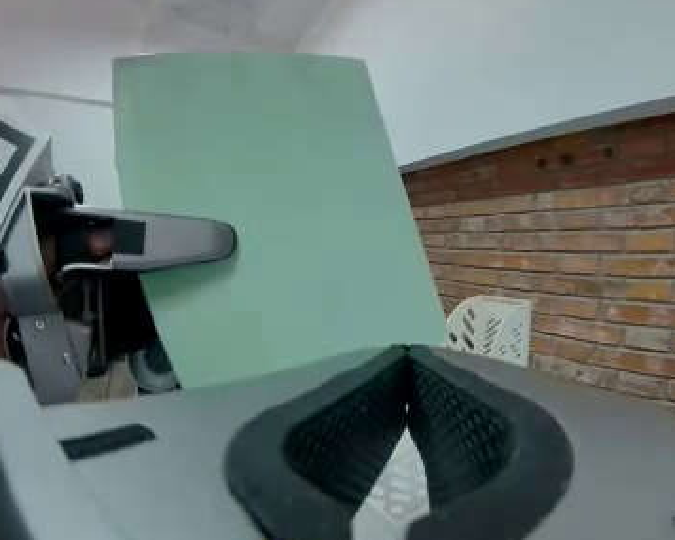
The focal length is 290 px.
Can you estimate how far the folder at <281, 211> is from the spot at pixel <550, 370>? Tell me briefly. 81.7 cm
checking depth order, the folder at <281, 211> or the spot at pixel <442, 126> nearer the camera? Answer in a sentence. That would be the folder at <281, 211>.
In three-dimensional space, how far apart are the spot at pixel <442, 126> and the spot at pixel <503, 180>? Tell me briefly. About 26.7 cm.
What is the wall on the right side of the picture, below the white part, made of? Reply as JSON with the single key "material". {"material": "brick"}
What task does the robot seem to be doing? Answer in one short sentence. It seems to be handling a flat green sheet or folder.
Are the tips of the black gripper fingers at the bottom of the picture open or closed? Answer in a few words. Closed at the tips
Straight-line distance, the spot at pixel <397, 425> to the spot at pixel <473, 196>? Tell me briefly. Somewhere around 91.0 cm.
